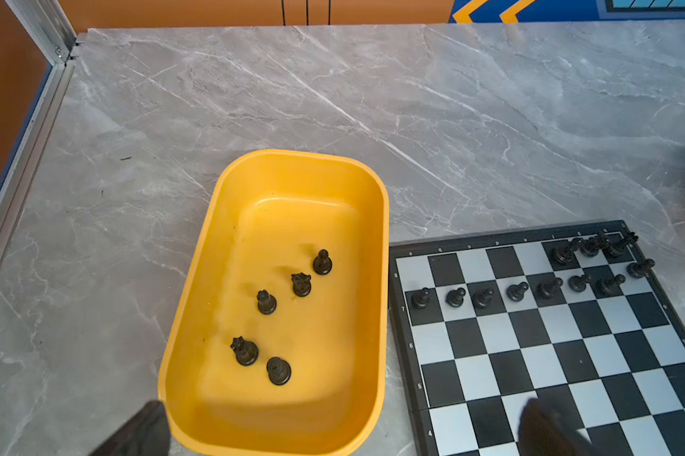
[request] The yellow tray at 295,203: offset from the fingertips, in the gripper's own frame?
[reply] Left 5.2 cm, down 8.4 cm, forward 30.6 cm.
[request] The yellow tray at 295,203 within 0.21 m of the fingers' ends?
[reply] No.
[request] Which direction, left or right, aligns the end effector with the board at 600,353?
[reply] Right.
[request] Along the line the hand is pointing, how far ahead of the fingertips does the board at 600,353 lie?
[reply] 18.0 cm.
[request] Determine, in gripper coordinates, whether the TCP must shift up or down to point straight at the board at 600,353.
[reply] Down.
